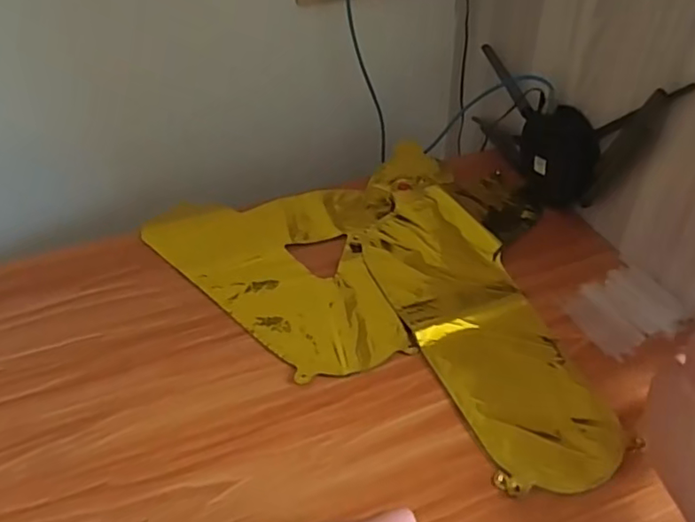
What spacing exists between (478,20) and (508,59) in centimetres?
8.2

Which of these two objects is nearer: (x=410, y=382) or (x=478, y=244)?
(x=410, y=382)

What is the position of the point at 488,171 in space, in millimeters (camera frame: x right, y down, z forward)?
(193, -123, 812)

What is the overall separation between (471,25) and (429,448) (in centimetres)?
59.3

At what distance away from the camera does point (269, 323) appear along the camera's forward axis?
596 mm

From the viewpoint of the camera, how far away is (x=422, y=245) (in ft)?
2.204

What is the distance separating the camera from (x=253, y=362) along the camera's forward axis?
562 millimetres

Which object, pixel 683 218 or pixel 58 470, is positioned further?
pixel 683 218

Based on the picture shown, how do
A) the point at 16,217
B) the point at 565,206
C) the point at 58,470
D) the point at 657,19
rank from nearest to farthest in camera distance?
the point at 58,470 → the point at 657,19 → the point at 565,206 → the point at 16,217

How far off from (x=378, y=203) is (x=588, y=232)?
243 mm

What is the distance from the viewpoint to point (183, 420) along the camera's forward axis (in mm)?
521

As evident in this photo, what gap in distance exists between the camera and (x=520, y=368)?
55.3cm

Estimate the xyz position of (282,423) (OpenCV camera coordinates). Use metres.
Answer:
(-0.057, 0.141, 0.512)

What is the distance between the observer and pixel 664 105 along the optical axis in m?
0.538

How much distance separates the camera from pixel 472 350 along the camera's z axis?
565mm

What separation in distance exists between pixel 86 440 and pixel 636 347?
50.4cm

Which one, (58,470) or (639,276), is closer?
(58,470)

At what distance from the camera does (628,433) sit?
1.615ft

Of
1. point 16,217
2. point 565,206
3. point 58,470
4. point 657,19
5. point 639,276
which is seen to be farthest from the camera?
point 16,217

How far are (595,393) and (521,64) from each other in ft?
1.389

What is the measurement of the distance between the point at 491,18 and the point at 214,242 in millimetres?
466

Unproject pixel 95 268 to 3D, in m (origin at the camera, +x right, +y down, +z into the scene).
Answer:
(-0.288, 0.008, 0.671)

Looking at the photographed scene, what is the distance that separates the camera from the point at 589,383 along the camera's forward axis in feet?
1.760
